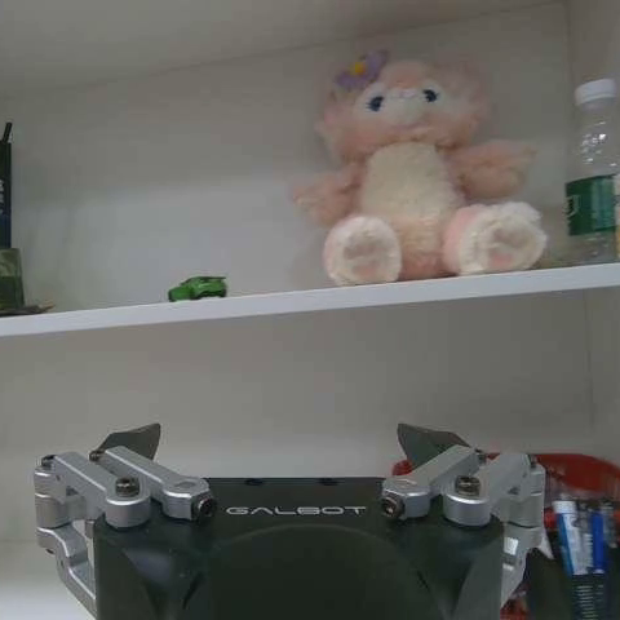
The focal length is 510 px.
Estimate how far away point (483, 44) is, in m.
0.626
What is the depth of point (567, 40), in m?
0.608
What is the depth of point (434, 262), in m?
0.511
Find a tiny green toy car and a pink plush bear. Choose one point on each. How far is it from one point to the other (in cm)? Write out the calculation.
Tiny green toy car: pixel (202, 287), depth ≈ 51.0 cm
Pink plush bear: pixel (402, 209), depth ≈ 51.4 cm
Difference in the image plane ≈ 21.7 cm
Depth difference = 51.4 - 51.0 = 0.4 cm
Distance = √(difference in the image plane² + depth difference²) = √(21.7² + 0.4²) = 21.7 cm
